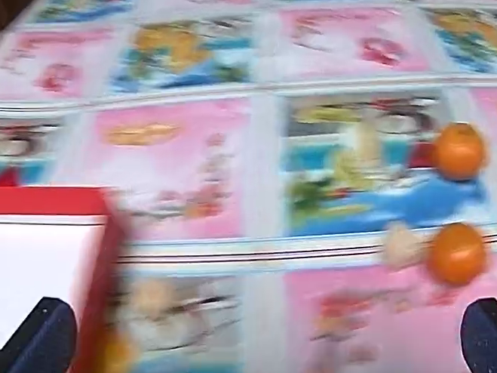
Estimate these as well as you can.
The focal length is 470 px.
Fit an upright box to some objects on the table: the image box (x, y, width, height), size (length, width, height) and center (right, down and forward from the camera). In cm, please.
- orange fruit: [427, 223, 61, 64]; [2.7, 2.6, 2.5]; [10.1, 3.8, 21.1] cm
- orange fruit: [434, 123, 53, 58]; [2.9, 2.3, 3.0]; [12.4, -1.6, 25.6] cm

